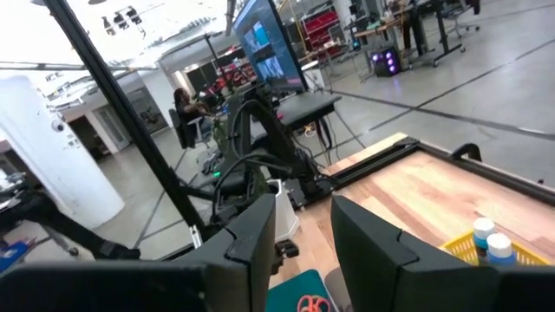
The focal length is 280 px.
Lateral shift needed to align the end effector with the white cap at (499, 245)? Answer in centimeters. Answer in JSON. Count right as positive.
Answer: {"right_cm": 30.4}
How far is the white cap at (499, 245) in front of your fingers, counting only the gripper's forward direction? Answer in centimeters. Answer in JSON.
Answer: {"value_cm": 23.1}
Per the end effector's camera, does it need to go up or down to point at the white cap at (499, 245)? Answer in JSON.
Answer: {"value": "down"}
